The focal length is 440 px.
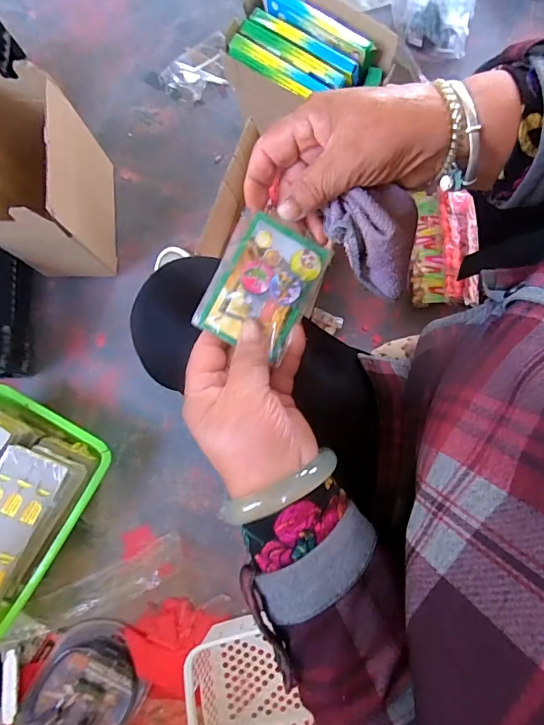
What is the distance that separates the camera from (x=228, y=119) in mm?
901

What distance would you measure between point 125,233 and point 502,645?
891mm

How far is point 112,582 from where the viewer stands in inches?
29.03

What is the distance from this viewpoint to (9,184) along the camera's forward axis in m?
0.765

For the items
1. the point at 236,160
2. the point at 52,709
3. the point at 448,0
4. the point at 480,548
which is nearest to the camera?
the point at 480,548

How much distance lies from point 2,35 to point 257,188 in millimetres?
817

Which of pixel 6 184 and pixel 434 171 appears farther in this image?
pixel 6 184

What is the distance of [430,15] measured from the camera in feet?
2.716

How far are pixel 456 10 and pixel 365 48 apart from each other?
0.365 meters

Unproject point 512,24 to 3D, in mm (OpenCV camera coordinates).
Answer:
(523, -732, 893)

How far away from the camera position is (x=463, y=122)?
0.237m

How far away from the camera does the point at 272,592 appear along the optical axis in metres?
0.242

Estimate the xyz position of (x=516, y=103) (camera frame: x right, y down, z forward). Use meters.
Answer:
(0.138, -0.145, 0.231)

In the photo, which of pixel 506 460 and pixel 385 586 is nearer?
pixel 506 460

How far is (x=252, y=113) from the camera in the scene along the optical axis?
2.437ft

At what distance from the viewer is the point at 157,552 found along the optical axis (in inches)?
29.39

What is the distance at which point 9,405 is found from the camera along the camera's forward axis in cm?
78.5

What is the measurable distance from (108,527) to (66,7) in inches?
42.40

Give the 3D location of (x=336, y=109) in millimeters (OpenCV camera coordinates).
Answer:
(39, -145, 249)

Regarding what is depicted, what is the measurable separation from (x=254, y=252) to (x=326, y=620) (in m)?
0.219

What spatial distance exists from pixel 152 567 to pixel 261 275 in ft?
2.023

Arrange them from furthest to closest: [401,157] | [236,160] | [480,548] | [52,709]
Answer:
1. [52,709]
2. [236,160]
3. [401,157]
4. [480,548]

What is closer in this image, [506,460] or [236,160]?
[506,460]
